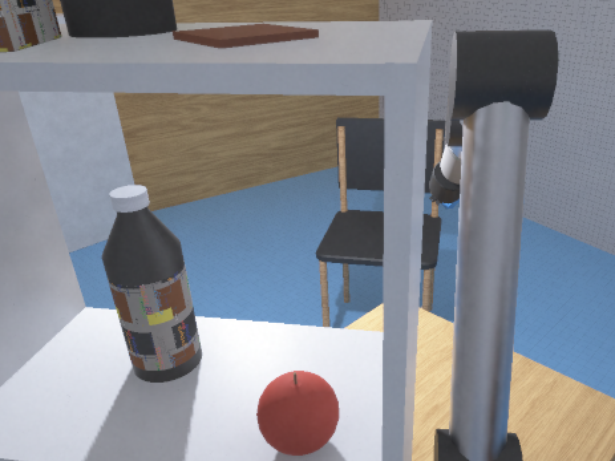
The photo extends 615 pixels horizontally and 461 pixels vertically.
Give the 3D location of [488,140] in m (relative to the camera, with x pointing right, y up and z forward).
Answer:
(0.164, 0.082, 0.468)

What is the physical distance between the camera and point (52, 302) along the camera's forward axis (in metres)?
0.597

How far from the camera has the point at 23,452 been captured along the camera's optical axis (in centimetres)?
45.4

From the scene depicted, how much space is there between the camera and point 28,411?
19.61 inches

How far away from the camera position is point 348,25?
0.403 meters

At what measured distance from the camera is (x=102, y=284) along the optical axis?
271.5 centimetres

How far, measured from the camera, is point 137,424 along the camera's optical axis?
0.472m

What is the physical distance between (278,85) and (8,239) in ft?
1.312

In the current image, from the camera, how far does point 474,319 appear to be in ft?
1.630

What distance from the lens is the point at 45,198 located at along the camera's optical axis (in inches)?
22.92

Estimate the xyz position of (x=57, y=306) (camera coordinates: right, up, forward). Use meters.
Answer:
(-0.274, -0.084, 0.605)

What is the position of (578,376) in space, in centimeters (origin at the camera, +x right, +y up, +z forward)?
(101.2, -54.5, 187.1)

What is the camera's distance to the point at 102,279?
108.79 inches
